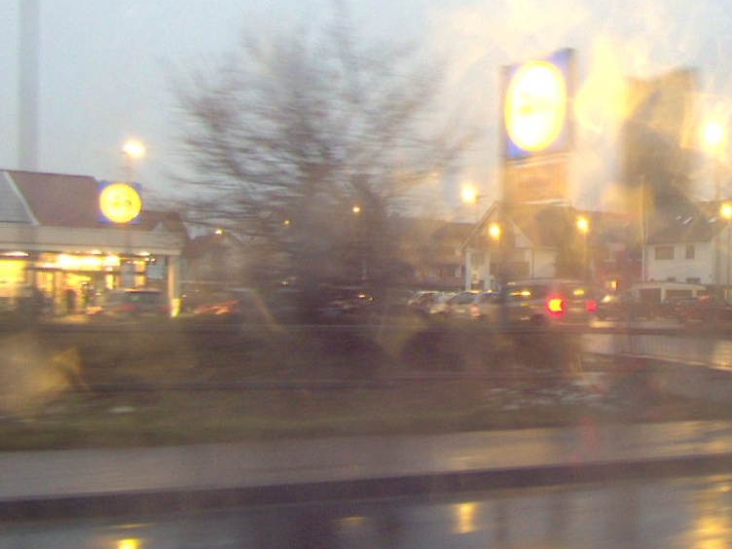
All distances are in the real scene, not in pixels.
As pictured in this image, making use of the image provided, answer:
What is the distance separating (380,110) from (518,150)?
485 cm

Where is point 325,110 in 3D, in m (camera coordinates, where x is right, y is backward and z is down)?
(-0.64, -16.21, -2.62)

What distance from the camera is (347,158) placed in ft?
52.7

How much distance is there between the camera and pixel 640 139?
11.5 metres

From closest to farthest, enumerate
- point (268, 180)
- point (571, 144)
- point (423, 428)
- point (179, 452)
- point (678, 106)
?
point (179, 452) < point (423, 428) < point (678, 106) < point (268, 180) < point (571, 144)

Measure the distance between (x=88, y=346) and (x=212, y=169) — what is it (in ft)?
11.4

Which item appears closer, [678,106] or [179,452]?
[179,452]

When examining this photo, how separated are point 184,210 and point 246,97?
2.22m

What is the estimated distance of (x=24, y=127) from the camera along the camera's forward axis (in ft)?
53.0

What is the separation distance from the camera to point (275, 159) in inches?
712

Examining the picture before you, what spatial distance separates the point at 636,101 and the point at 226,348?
836 cm

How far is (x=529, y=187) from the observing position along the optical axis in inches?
778

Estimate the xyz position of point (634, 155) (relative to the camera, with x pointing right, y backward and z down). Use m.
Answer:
(3.33, -11.65, -1.42)

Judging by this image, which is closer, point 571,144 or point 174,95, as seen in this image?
point 174,95

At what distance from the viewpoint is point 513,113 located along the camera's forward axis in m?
19.9

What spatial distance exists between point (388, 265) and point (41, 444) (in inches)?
319

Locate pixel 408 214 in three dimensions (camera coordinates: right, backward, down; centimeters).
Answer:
(75, -1672, -100)

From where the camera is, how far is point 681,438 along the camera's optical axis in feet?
31.2

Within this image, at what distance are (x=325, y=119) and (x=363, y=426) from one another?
944 cm

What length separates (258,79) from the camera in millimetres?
16597

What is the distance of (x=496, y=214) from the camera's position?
20.4 m

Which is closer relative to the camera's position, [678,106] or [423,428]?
[423,428]

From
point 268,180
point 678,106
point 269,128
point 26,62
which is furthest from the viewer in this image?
point 268,180
